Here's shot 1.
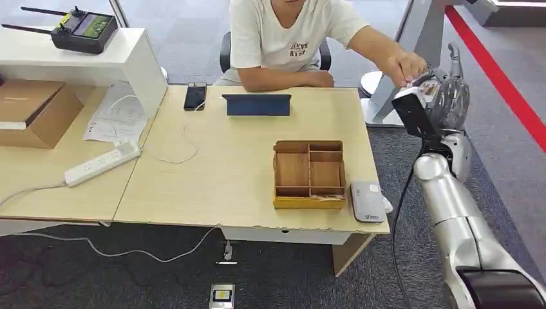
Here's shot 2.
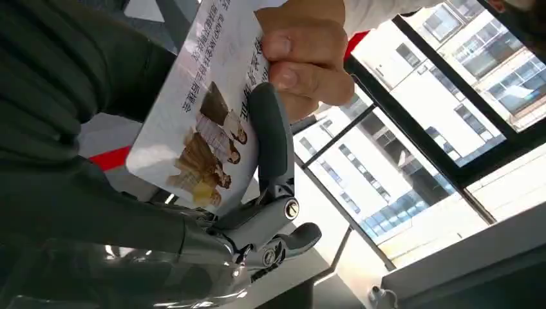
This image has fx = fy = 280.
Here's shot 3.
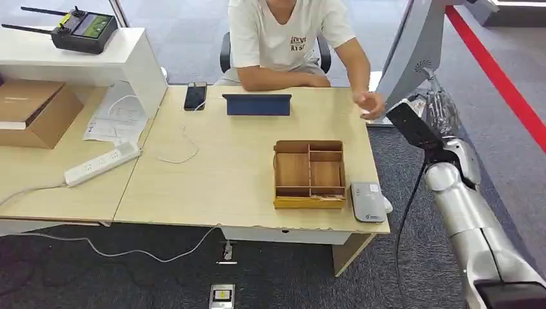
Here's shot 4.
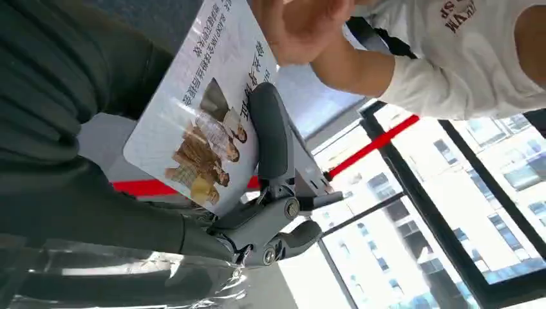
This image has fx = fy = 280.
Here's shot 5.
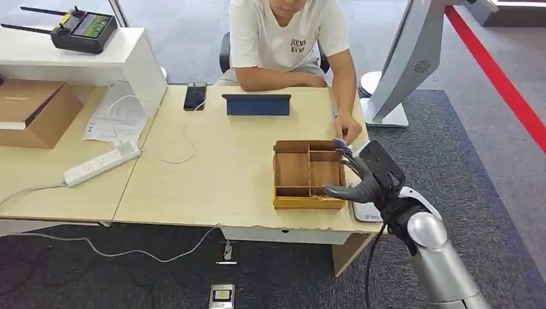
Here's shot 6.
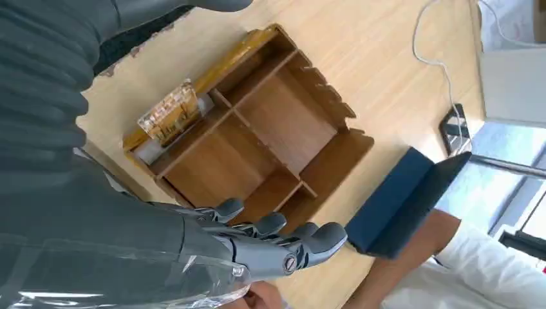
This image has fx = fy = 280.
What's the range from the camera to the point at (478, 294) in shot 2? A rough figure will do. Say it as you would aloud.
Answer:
two hundred forty-nine centimetres
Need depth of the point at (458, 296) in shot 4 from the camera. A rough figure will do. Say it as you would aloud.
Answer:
two hundred seventy centimetres
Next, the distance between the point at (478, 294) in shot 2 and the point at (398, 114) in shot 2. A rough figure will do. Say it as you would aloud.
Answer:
one hundred eighty-two centimetres
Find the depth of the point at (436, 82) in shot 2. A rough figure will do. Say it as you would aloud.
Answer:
two hundred seventy-three centimetres
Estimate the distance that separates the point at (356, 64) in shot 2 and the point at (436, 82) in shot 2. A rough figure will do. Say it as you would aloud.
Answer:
eighty centimetres
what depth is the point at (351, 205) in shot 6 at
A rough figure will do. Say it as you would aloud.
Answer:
fifty-four centimetres
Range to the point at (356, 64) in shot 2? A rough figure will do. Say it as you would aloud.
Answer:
two hundred ninety-eight centimetres
